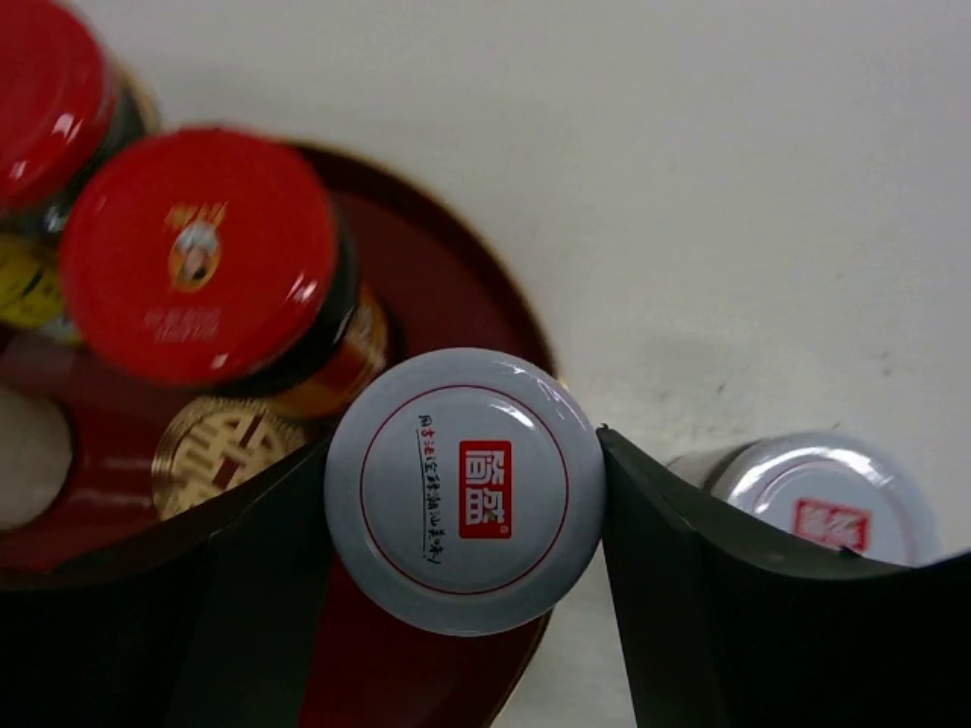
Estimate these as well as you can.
Measured across, the white-lidded jar at pixel (x=466, y=484) comes to 0.060 metres.
From where the picture was taken, the white-lidded jar at pixel (x=466, y=484) is about 0.127 metres away.
